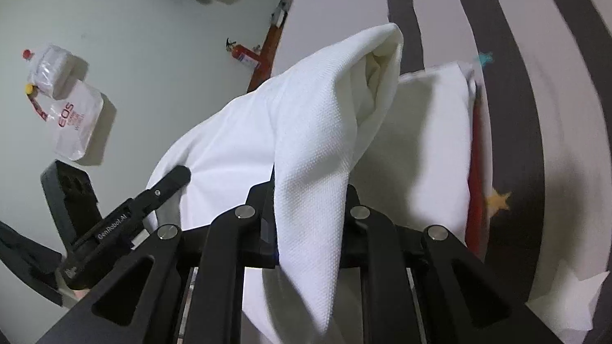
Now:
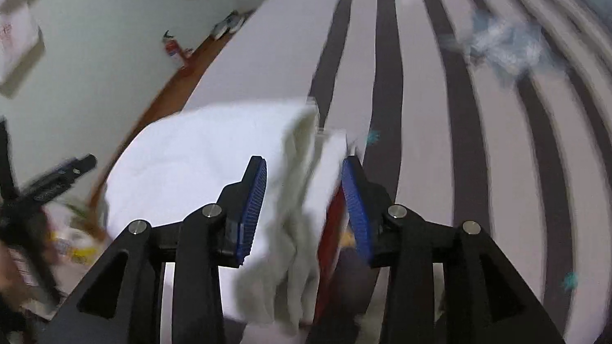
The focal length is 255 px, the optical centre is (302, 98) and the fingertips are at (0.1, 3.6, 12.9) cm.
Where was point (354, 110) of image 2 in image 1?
[453, 35]
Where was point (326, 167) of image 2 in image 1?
[449, 113]
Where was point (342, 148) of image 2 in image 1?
[462, 86]
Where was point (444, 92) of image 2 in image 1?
out of view
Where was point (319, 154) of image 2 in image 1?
[430, 99]
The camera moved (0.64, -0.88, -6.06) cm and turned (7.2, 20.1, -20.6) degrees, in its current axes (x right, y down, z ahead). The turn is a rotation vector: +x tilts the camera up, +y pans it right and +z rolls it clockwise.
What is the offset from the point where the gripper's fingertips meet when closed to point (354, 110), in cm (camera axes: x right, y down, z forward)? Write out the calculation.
In image 1: (453, 35)
Lens distortion: too large to triangulate
Depth by eye ≈ 32.0 cm
Right of the camera ≈ 6.7 cm
Down from the camera ≈ 1.6 cm
From the fingertips = (right, down, depth) - fingertips = (6.7, 1.6, 32.0) - (0.1, 3.6, 12.9) = (6.6, -2.0, 19.1) cm
Is that point where the fingertips would close? no
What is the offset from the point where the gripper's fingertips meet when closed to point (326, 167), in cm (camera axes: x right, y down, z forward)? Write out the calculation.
In image 1: (449, 113)
Lens distortion: too large to triangulate
Depth by eye ≈ 21.0 cm
Right of the camera ≈ 2.1 cm
Down from the camera ≈ 5.9 cm
From the fingertips = (right, down, depth) - fingertips = (2.1, 5.9, 21.0) - (0.1, 3.6, 12.9) = (2.0, 2.3, 8.1) cm
Is that point where the fingertips would close? no
